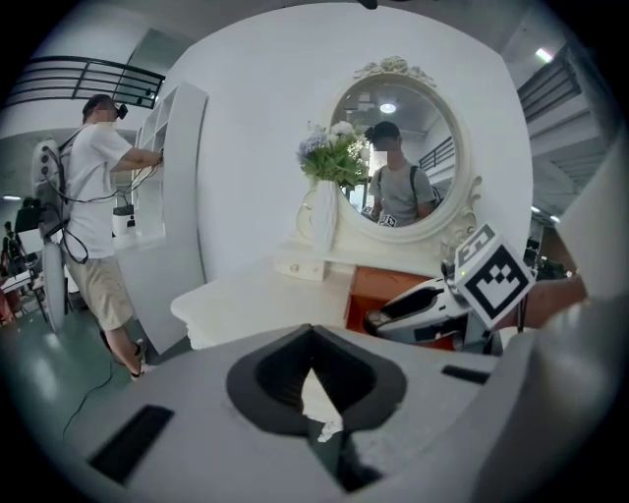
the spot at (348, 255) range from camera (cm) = 44
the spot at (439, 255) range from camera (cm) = 42
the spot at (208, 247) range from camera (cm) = 93
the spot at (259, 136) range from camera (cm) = 60
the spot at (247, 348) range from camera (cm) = 7
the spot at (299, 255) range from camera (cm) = 45
